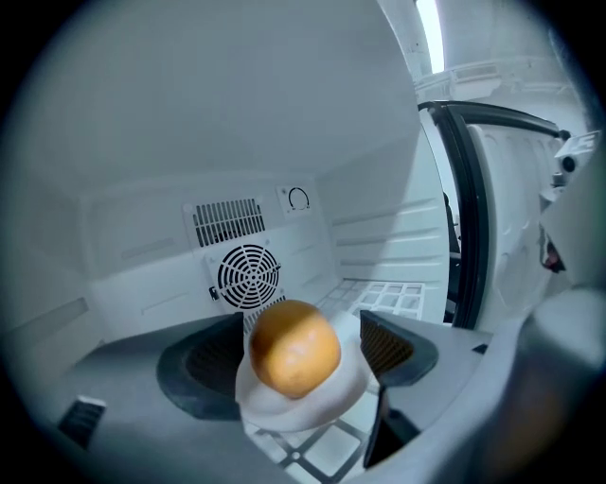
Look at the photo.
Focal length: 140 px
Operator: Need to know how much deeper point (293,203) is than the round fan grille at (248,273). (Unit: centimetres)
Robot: Roughly 6.7 cm.
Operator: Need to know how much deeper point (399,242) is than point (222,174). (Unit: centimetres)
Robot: Roughly 4.3 cm.
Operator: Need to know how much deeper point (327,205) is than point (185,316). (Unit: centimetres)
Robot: Roughly 15.7 cm.
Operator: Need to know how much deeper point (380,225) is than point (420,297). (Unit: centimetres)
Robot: Roughly 5.8 cm.
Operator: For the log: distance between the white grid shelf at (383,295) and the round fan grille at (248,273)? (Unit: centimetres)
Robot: Roughly 20.2 cm.
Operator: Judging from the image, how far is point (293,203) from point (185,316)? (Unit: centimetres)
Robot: Roughly 22.5 cm.
